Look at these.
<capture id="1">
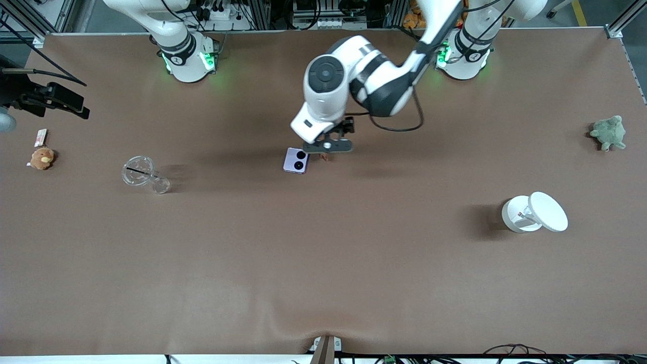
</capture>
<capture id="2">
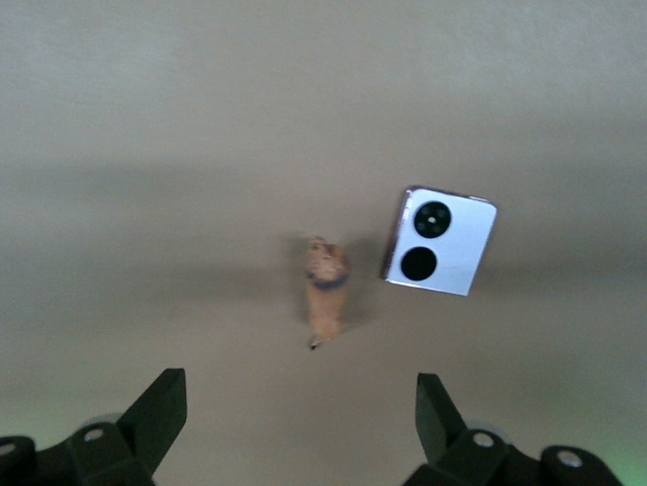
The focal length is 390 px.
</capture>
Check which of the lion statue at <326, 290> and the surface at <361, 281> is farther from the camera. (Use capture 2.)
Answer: the surface at <361, 281>
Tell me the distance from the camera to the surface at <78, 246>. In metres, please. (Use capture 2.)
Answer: around 0.338 m
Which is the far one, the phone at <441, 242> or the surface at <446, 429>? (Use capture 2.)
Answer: the phone at <441, 242>
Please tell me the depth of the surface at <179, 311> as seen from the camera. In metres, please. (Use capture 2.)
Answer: around 0.358 m
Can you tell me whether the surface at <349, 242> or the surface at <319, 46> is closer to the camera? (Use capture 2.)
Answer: the surface at <319, 46>
